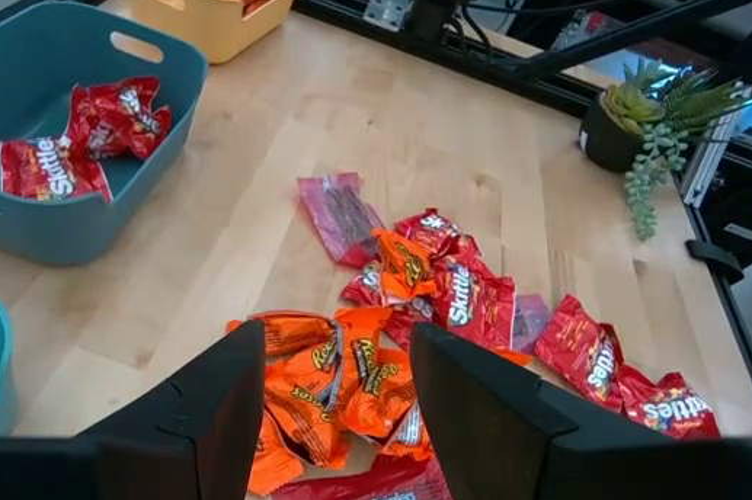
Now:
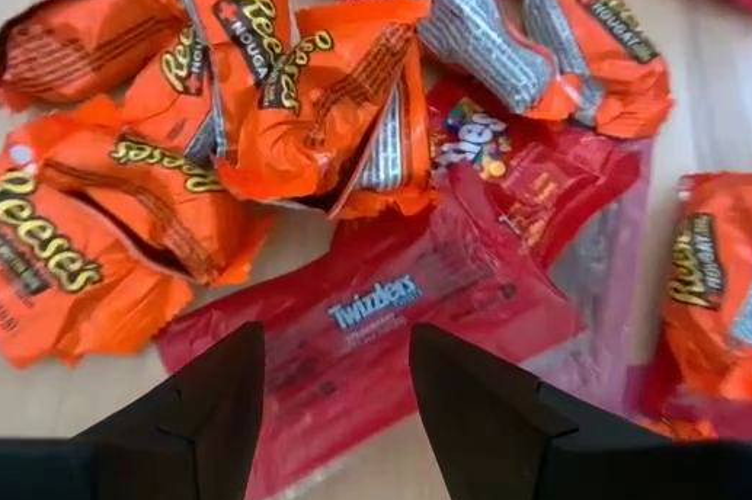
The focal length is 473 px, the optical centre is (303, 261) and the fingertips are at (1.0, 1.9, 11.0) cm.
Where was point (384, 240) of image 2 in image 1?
[402, 471]
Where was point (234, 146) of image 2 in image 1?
[342, 403]
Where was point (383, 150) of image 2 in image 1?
[410, 425]
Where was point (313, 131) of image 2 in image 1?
[381, 407]
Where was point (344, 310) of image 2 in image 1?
out of view
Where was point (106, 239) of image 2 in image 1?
[270, 430]
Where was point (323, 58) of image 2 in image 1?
[392, 377]
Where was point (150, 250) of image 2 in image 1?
[290, 442]
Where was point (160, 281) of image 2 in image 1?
[289, 460]
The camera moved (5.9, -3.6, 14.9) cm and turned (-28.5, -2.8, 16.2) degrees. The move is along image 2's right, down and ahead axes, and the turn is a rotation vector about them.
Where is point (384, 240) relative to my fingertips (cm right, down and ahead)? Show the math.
Match in image 1: (402, 471)
Lens distortion: small
Corrected for the turn = (402, 471) rotated by (28.5, 2.8, -16.2) degrees = (438, 191)
Disparity in x = 438 - 384 = 54 px
Pixels from centre = 438 - 303 = 135 px
Depth = (focal length × move right - pixels from centre × move ahead) / disparity = (473 × 5.9 - 135 × 14.9) / 54 = (2790.7 - 2011.5) / 54 = 779.2 / 54 = 14.4 cm
Right of the camera = (x - centre x) × depth / focal length = (384 - 303) × 14.4 / 473 = 2.5 cm
Down from the camera = (y - centre y) × depth / focal length = (240 - 261) × 14.4 / 473 = -0.6 cm
From the fingertips = (right, down, depth) - fingertips = (2.5, -0.6, 14.4) - (1.0, 1.9, 11.0) = (1.5, -2.5, 3.4) cm
If I closed now, would that point be between the fingertips? no
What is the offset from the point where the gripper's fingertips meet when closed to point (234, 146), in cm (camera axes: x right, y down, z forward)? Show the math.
Match in image 1: (342, 403)
Lens distortion: small
Corrected for the turn = (342, 403) rotated by (28.5, 2.8, -16.2) degrees = (369, 146)
Disparity in x = 369 - 234 = 135 px
Pixels from centre = 369 - 303 = 66 px
Depth = (focal length × move right - pixels from centre × move ahead) / disparity = (473 × 5.9 - 66 × 14.9) / 135 = (2790.7 - 983.4) / 135 = 1807.3 / 135 = 13.4 cm
Right of the camera = (x - centre x) × depth / focal length = (234 - 303) × 13.4 / 473 = -2.0 cm
Down from the camera = (y - centre y) × depth / focal length = (146 - 261) × 13.4 / 473 = -3.3 cm
From the fingertips = (right, down, depth) - fingertips = (-2.0, -3.3, 13.4) - (1.0, 1.9, 11.0) = (-3.0, -5.2, 2.4) cm
If I closed now, would that point be between the fingertips? no
